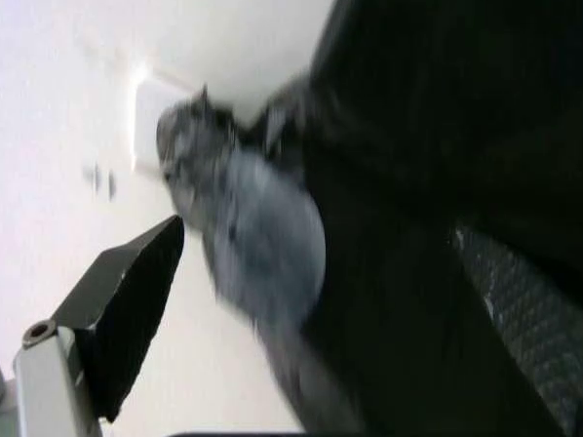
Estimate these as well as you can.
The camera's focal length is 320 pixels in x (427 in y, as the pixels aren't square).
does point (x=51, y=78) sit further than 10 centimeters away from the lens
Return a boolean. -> True
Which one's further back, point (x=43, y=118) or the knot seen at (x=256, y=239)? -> Point (x=43, y=118).
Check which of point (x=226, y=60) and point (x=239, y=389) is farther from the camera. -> Point (x=239, y=389).
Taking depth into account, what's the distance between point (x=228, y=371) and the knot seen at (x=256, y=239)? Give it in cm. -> Roughly 15.6 centimeters.
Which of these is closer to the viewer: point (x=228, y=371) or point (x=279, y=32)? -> Point (x=279, y=32).
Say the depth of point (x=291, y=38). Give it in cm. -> Roughly 15.4 centimeters.
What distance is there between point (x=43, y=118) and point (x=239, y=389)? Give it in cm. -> Roughly 21.3 centimeters.
